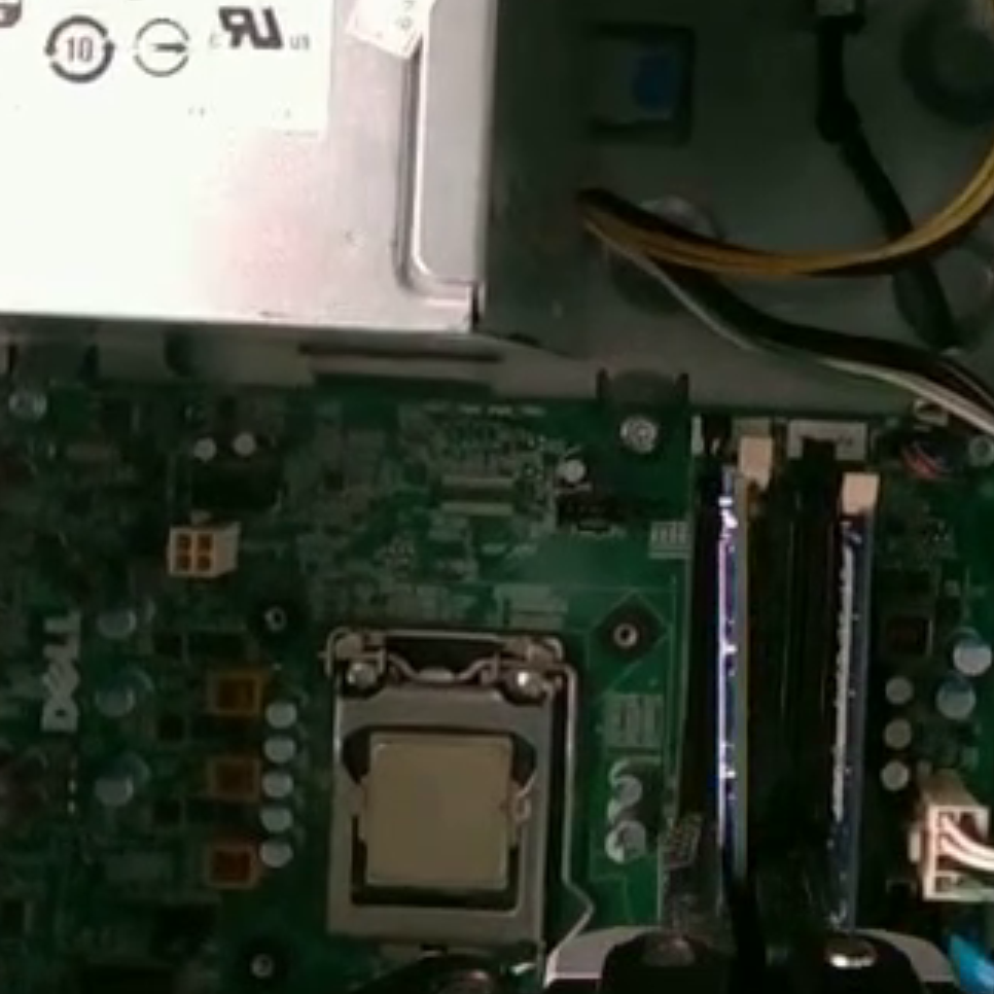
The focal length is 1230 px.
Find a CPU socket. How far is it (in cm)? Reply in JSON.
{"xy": [455, 736], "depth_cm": 25.7}
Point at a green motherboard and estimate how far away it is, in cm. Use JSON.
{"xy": [297, 689], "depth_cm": 26.1}
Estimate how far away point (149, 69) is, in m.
0.120
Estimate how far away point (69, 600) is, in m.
0.262
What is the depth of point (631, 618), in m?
0.261
